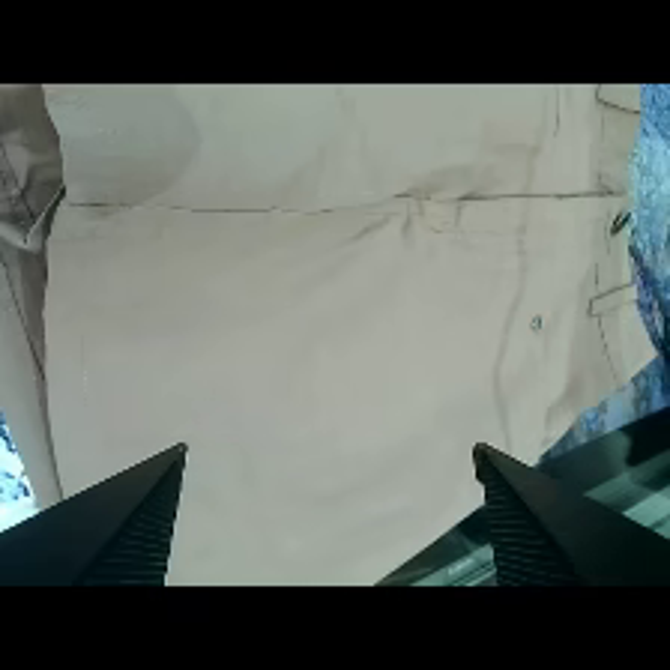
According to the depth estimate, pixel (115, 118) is 24cm from the camera.
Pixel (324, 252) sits 32cm from the camera.
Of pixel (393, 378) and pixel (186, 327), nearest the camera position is pixel (186, 327).
